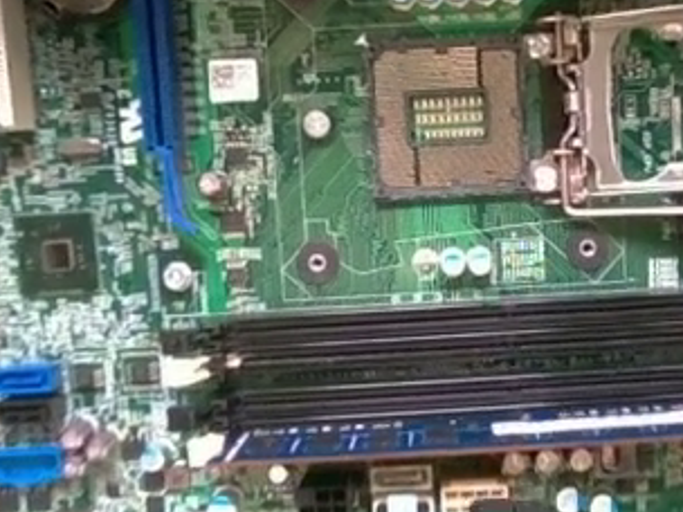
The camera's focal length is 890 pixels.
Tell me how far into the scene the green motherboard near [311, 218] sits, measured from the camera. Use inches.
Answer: About 9.7 inches from the camera.
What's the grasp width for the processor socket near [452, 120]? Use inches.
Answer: 1.6 inches, roughly.
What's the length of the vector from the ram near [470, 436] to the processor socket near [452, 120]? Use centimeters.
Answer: It comes to 8.5 centimeters.
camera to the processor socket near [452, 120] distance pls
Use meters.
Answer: 0.242 meters or so.
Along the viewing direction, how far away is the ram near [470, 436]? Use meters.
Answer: Estimated at 0.232 meters.
